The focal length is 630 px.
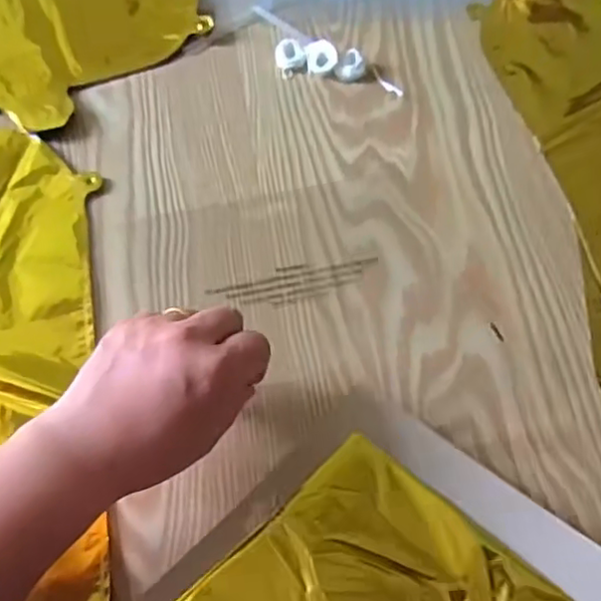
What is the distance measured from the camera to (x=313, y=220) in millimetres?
453

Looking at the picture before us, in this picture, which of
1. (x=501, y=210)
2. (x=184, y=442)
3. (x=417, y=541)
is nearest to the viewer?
(x=184, y=442)

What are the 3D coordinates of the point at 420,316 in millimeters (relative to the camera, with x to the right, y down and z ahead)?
(73, 16, 423)

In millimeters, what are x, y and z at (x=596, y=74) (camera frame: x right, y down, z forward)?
(207, -152, 543)

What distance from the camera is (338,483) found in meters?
0.32

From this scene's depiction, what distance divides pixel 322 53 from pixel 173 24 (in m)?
0.12

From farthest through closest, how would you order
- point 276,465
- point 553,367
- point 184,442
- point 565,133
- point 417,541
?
point 565,133
point 553,367
point 276,465
point 417,541
point 184,442

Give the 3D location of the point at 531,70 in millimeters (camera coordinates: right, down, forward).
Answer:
(165, -160, 553)

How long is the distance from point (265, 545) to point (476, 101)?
0.37m

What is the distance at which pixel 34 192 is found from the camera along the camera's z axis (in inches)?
17.34

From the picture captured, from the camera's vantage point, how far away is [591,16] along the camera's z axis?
57.9 centimetres

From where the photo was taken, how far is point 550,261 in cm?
45.2

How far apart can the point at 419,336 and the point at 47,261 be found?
0.24 m

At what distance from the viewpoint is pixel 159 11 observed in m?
0.54

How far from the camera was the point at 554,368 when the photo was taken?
410 millimetres

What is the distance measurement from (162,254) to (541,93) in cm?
30.8

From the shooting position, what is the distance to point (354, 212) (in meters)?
0.46

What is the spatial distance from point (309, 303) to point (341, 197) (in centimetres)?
8.7

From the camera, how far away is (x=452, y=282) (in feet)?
1.44

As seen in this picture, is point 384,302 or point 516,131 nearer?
point 384,302

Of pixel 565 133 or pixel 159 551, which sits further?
pixel 565 133

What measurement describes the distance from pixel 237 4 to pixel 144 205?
19.7 cm
